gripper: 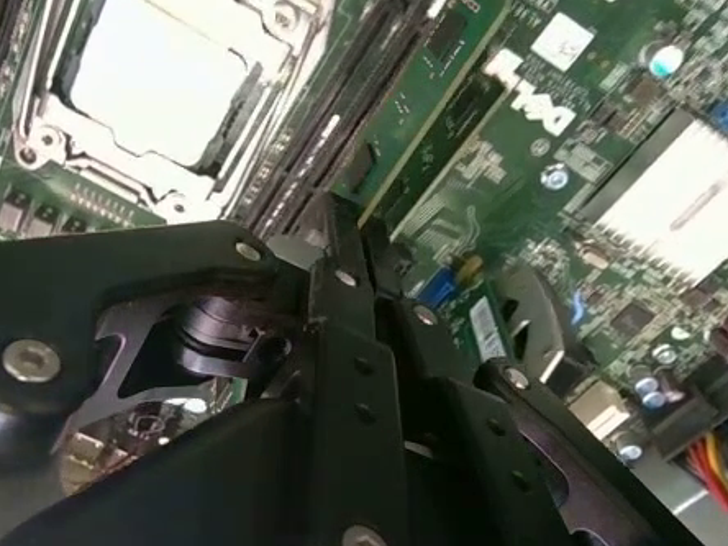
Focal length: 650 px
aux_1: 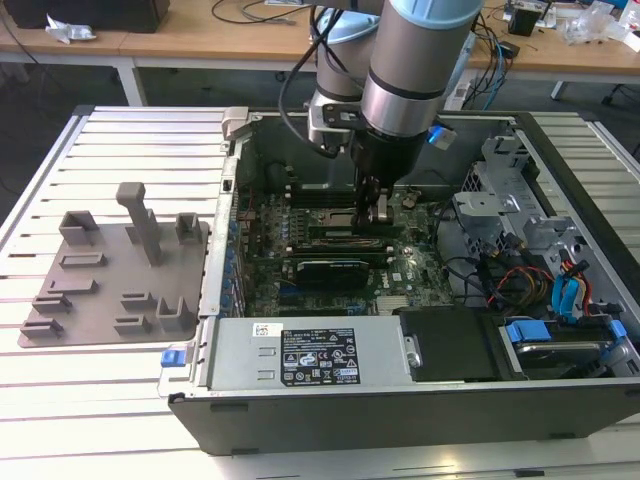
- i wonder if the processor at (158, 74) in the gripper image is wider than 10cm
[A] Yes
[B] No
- B
